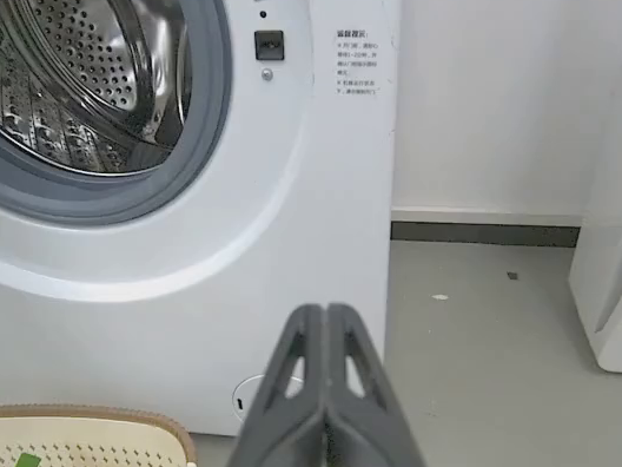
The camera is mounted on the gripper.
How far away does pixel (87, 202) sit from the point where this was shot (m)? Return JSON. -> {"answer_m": 0.557}
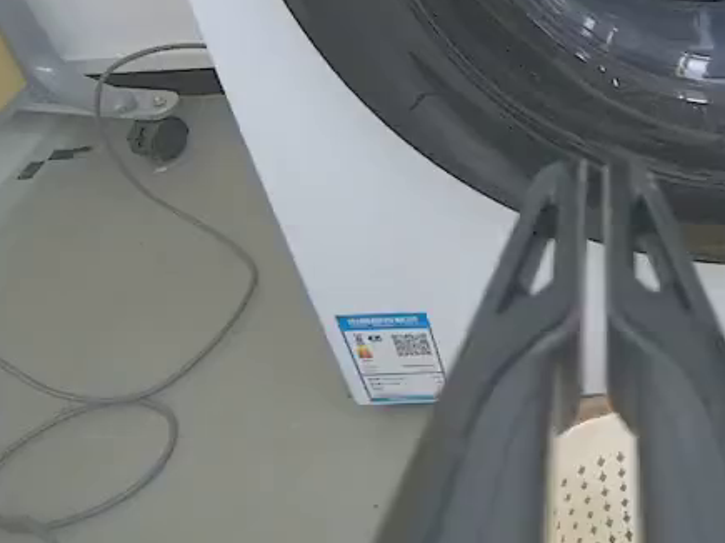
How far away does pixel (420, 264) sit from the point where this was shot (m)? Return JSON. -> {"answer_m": 0.577}
